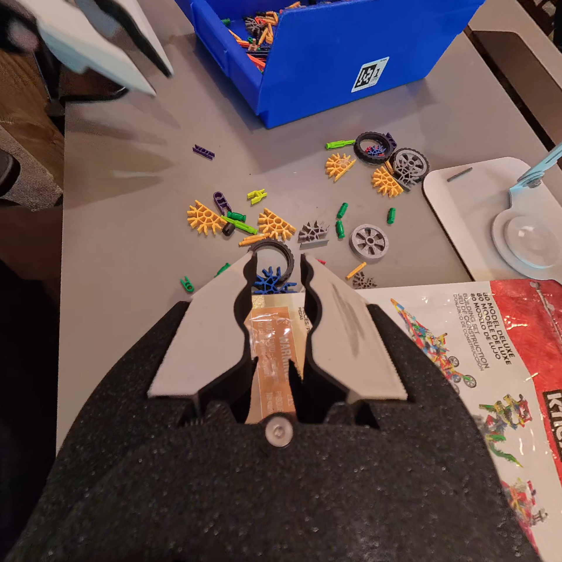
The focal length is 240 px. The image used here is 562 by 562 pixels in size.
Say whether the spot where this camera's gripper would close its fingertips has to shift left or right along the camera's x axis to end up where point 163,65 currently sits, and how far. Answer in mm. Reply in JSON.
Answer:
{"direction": "left", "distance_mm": 92}

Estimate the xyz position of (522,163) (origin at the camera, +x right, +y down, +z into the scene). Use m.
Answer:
(0.310, -0.151, 0.303)

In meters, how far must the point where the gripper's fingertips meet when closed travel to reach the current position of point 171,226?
0.127

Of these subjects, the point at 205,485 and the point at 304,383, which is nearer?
the point at 205,485

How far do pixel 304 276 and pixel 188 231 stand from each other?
14.1 centimetres

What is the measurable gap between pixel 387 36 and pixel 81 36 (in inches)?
10.42

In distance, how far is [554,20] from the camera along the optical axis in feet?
4.474

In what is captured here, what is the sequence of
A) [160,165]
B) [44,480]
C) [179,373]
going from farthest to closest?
[160,165]
[44,480]
[179,373]

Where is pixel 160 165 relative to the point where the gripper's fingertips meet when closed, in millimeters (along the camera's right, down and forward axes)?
(-122, -101, 85)

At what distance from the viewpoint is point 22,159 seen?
3.221ft

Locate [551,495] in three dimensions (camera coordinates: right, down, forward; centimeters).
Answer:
(20.8, 16.5, 18.1)

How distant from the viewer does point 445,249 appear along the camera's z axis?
25.0 centimetres

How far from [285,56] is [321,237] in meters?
0.156

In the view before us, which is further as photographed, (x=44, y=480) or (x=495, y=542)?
(x=44, y=480)

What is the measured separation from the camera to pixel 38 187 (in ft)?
3.194

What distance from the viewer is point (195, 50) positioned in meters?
0.297

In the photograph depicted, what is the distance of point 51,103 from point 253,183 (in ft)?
0.876

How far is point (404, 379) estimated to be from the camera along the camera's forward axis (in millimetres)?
67

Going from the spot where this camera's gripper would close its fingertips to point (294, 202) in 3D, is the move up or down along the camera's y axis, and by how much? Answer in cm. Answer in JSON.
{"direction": "up", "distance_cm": 6.6}

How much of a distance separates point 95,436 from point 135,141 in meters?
0.282

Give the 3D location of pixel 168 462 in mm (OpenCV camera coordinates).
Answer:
(-22, 36, 46)

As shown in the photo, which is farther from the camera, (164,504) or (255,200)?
(255,200)

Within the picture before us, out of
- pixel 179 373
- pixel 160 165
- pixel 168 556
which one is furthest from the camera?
pixel 160 165

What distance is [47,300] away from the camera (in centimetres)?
25.2

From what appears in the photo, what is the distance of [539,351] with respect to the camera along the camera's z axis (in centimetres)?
21.3

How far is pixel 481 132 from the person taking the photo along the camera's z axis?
31.9 cm

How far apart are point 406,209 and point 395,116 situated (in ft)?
0.466
